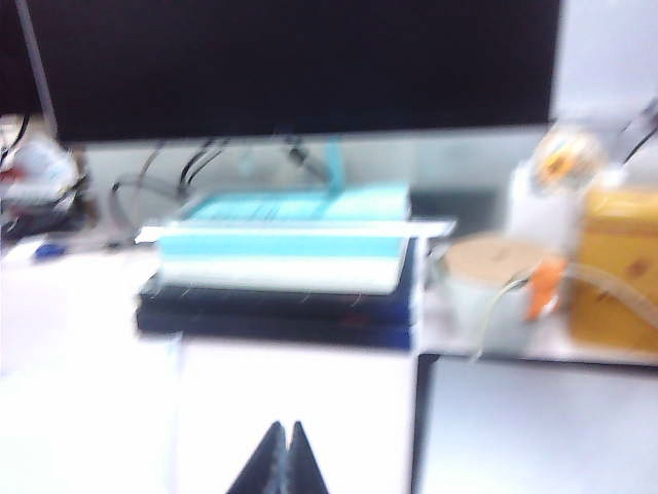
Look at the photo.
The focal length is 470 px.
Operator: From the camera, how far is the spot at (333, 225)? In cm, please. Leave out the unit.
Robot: 47.3
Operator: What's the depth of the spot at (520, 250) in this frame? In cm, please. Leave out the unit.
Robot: 42.9
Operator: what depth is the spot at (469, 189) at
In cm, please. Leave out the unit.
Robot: 64.2
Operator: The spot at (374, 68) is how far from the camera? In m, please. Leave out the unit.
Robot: 0.441
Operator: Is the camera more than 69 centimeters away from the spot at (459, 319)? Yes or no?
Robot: no
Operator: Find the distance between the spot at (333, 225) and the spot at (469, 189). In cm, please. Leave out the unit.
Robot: 25.7
